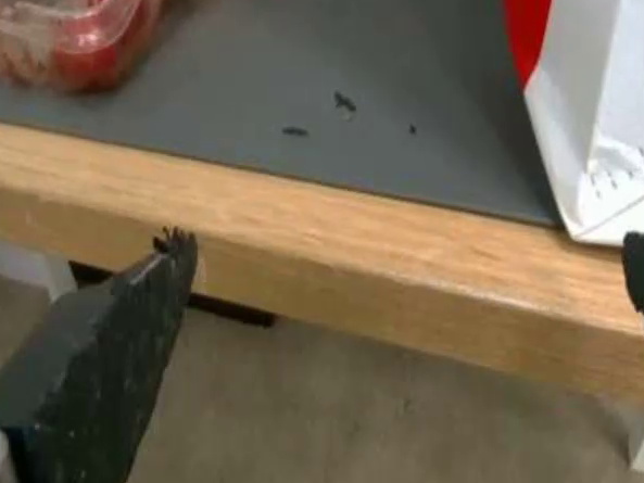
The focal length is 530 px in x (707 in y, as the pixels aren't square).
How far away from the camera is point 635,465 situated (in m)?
0.950

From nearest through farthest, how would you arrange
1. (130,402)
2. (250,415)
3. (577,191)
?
(130,402) < (577,191) < (250,415)

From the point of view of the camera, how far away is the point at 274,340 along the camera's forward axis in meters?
1.166

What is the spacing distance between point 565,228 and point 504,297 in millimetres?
36

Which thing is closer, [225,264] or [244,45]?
[225,264]

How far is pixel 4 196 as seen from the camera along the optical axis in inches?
8.26

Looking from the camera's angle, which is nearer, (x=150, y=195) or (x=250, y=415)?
(x=150, y=195)

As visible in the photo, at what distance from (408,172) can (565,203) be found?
0.060 meters

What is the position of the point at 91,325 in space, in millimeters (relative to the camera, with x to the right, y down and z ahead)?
(-38, 11, 92)

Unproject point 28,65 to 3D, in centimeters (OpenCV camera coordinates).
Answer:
(-12.1, -5.5, 23.3)

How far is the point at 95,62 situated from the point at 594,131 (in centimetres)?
19.5

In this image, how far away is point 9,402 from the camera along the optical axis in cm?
7.9

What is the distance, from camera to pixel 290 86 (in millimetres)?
243

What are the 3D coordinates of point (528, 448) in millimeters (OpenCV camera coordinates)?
(403, 304, 989)

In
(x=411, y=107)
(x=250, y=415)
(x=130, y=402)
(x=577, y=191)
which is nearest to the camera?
(x=130, y=402)

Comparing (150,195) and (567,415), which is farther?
(567,415)

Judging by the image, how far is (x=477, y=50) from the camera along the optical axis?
0.270 metres

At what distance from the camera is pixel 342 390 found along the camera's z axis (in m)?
1.079

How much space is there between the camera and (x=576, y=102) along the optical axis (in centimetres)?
16.0

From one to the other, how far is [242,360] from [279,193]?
0.961m

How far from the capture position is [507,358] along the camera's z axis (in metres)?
0.169

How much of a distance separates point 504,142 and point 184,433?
35.59 inches

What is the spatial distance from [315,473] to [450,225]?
83.7 centimetres
